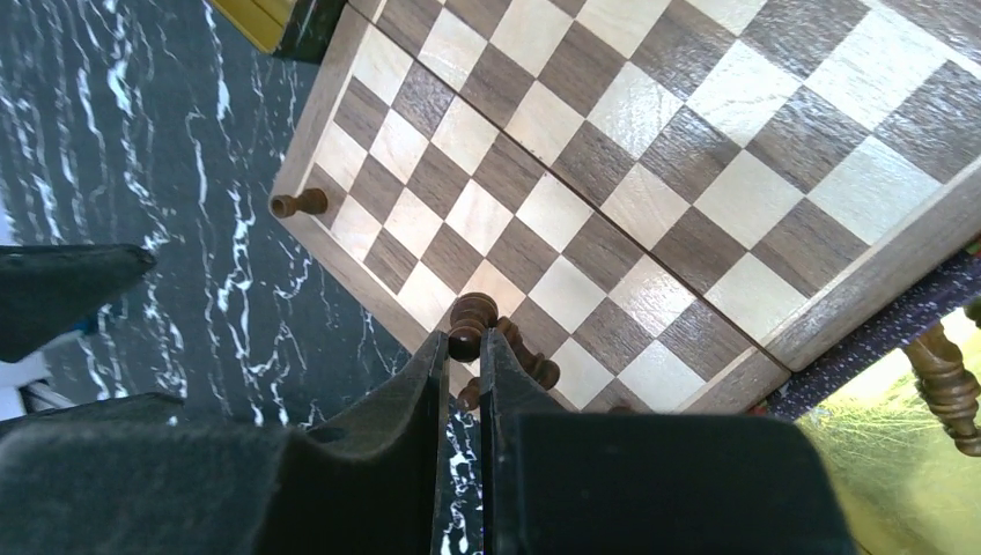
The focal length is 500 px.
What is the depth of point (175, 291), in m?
0.448
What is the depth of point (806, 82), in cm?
18.9
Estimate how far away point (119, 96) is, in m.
0.414
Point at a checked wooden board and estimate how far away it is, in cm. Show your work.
Pixel: (639, 164)
Edge pixels: (330, 205), (922, 205)
Apparent span = 922 - 330 = 592 px
Actual span ≈ 28.7 cm
Distance from the camera = focal length · actual span / apparent span = 500 · 28.7 / 592 = 24.2 cm
